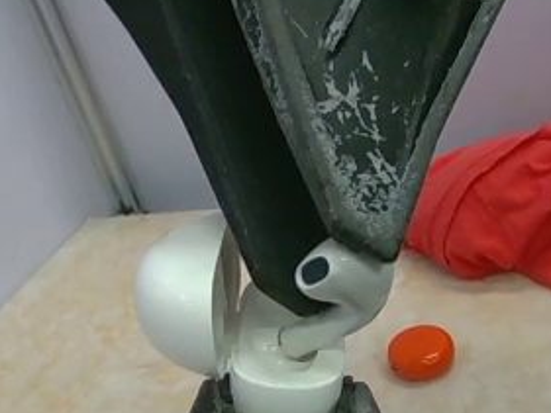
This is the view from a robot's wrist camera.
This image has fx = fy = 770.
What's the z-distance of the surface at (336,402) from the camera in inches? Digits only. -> 5.1
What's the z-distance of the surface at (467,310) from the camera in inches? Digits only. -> 23.6
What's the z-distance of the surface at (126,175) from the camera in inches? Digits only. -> 39.8
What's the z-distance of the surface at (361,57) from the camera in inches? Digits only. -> 5.1
